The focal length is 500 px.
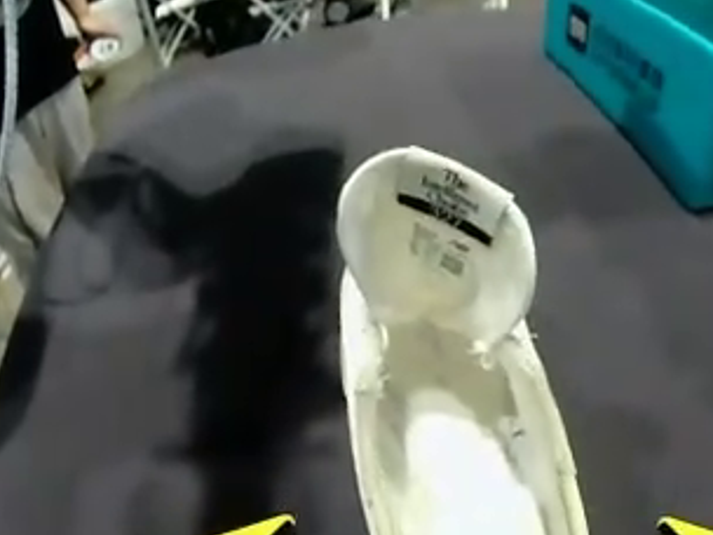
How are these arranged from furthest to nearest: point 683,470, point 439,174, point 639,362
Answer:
point 639,362, point 683,470, point 439,174

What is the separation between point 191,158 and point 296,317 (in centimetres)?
29.8

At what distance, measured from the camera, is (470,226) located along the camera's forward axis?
162 mm

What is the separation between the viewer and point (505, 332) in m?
0.166

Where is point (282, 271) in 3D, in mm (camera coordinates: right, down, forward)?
(-57, 2, 377)

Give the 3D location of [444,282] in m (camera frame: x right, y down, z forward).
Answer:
(0.035, 0.006, 0.194)

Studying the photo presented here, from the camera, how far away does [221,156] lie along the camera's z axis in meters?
0.525

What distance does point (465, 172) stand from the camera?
14.7 cm

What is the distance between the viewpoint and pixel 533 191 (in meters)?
0.389

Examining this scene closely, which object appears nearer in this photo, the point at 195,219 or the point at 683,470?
the point at 683,470

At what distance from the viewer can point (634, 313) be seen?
288 mm

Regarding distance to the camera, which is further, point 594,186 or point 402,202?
point 594,186

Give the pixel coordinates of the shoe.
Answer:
[458, 381]

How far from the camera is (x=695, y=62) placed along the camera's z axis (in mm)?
293

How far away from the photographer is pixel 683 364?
0.833 ft

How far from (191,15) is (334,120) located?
3171mm

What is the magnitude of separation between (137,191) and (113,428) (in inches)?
11.63

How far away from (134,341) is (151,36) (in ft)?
13.218
